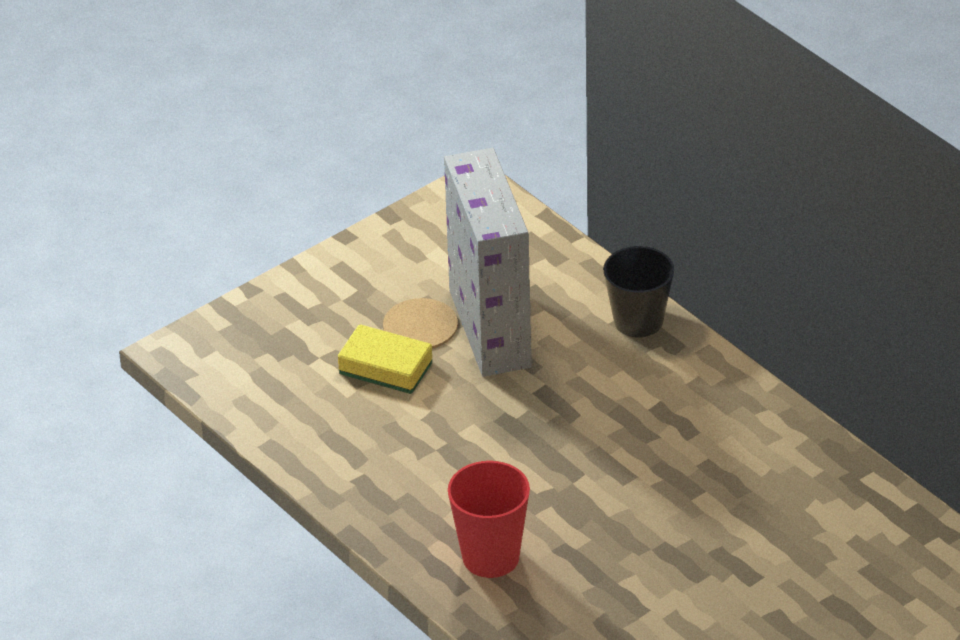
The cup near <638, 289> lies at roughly 4.38 m from the camera.
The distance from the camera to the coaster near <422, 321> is 4.38 m.
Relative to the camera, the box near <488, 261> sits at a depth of 4.20 m.
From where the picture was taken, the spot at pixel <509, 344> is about 4.29 m away.
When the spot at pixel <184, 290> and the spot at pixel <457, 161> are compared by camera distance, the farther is the spot at pixel <184, 290>.
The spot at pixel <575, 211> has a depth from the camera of 5.60 m.
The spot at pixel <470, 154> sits 4.29 m from the camera.
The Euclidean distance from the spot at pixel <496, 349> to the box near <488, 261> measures 0.13 m.
